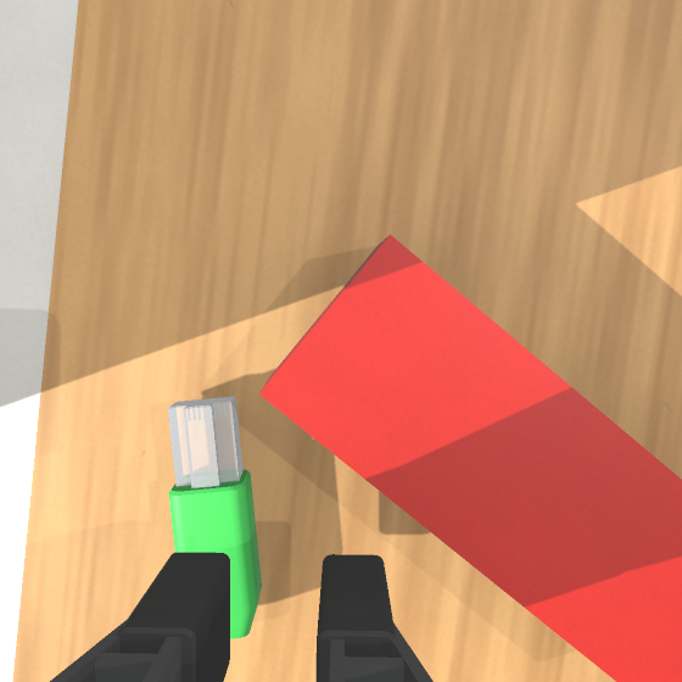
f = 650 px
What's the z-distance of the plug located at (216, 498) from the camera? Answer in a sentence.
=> The estimated depth of the plug located at (216, 498) from the camera is 0.117 m.
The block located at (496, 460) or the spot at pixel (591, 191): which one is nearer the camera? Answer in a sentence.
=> The nearer to the camera, of the block located at (496, 460) and the spot at pixel (591, 191), is the block located at (496, 460).
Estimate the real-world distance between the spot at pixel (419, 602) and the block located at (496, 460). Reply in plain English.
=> Straight-line distance, the spot at pixel (419, 602) to the block located at (496, 460): 0.043 m.
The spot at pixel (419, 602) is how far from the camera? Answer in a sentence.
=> Along the camera's viewing axis, the spot at pixel (419, 602) is 0.134 m out.
